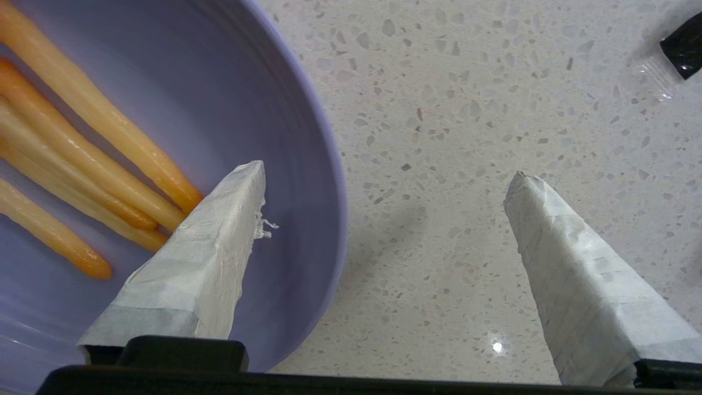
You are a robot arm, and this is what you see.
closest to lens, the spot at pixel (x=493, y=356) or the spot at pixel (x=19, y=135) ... the spot at pixel (x=19, y=135)
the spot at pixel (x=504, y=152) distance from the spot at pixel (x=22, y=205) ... 7.4 inches
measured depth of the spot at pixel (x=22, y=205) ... 5.3 inches
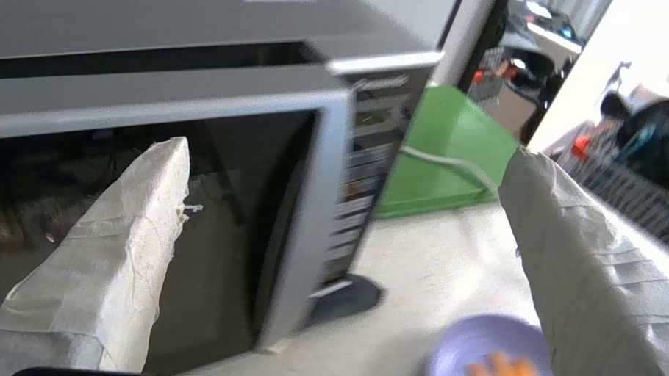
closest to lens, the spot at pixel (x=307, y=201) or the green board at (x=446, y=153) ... the spot at pixel (x=307, y=201)
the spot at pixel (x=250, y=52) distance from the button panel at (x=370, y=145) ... 4.4 inches
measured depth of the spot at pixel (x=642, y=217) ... 47.3 inches
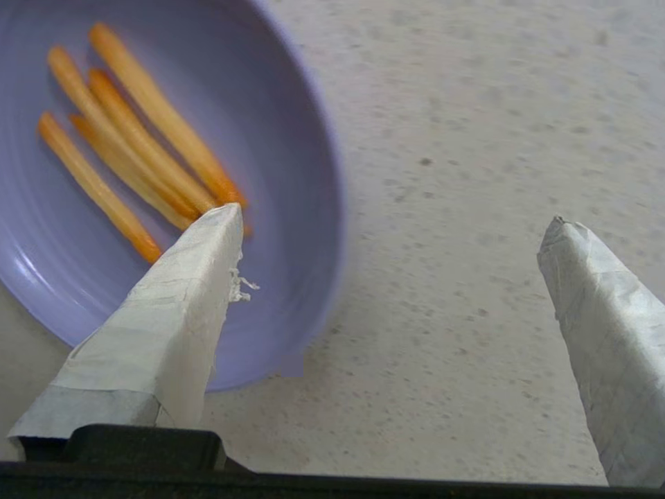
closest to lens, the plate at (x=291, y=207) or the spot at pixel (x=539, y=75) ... the spot at pixel (x=539, y=75)
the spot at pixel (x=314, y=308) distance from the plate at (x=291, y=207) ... 1.7 inches
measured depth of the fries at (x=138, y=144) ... 7.6 inches
